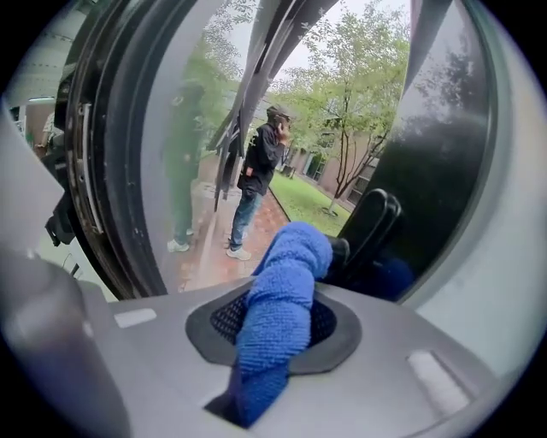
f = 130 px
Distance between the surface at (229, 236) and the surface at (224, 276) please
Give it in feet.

2.1ft.

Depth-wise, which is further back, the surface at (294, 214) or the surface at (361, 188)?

The surface at (361, 188).

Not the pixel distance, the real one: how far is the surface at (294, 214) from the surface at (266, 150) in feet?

7.5ft.

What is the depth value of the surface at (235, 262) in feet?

4.7ft.

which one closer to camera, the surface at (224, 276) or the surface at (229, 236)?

The surface at (224, 276).

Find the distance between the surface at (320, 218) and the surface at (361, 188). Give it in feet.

13.9ft.

